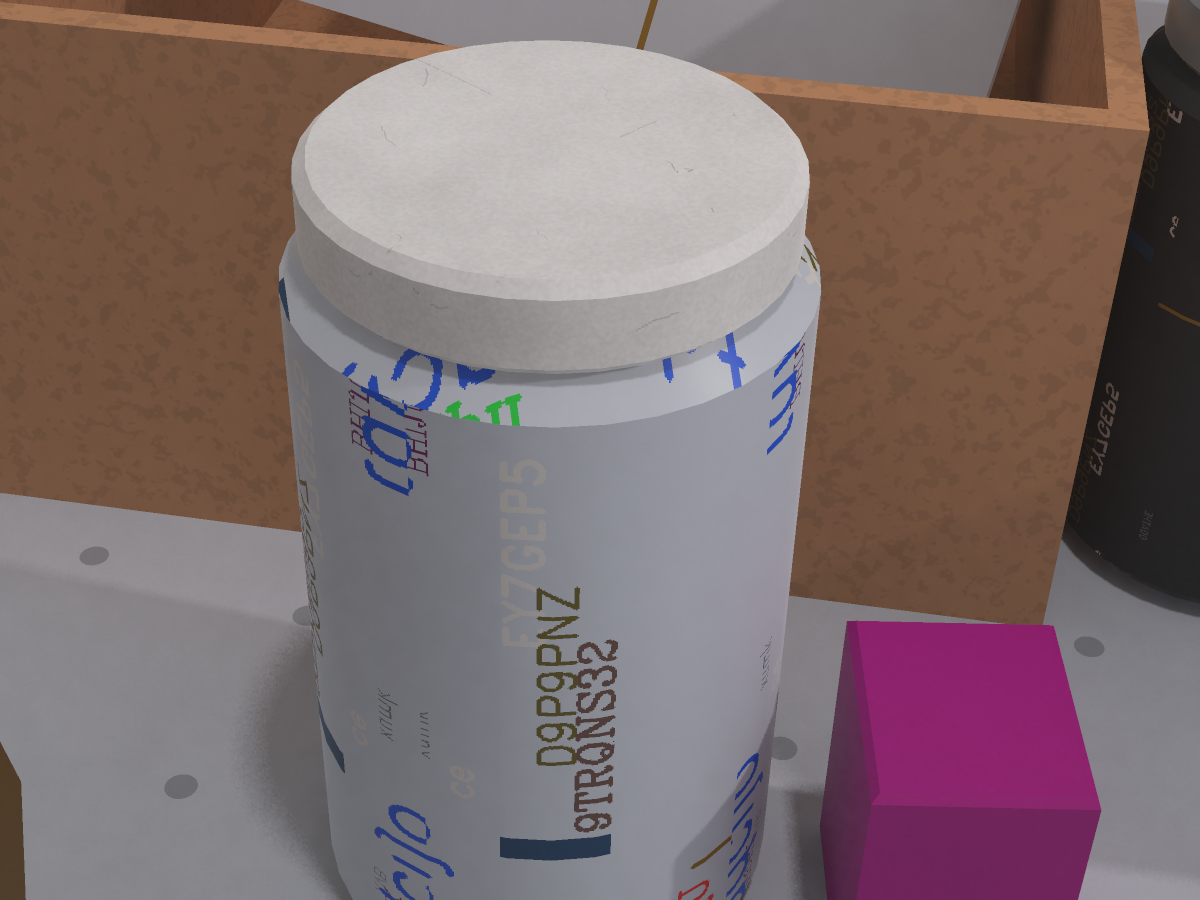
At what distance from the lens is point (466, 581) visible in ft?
0.91

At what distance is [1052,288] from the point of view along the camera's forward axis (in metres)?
0.36

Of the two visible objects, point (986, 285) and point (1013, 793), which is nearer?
point (1013, 793)

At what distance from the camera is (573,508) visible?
266mm

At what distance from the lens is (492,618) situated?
279mm

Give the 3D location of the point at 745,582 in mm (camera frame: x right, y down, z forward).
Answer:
(22, 20, 292)

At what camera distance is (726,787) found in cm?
31.9

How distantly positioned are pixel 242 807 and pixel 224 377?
95mm

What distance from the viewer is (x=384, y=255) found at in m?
0.26

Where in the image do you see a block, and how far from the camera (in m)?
[955,767], 0.306 m

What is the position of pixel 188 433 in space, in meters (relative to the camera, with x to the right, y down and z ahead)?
(-0.091, -0.004, 0.424)

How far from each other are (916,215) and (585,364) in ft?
0.41

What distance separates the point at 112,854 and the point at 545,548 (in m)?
0.14

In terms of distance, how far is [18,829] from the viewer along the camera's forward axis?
0.23 m

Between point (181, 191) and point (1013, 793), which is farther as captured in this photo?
point (181, 191)

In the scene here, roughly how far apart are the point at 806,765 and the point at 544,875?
0.09m

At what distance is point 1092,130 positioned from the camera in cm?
34.4

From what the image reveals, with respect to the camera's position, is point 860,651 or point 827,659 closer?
point 860,651
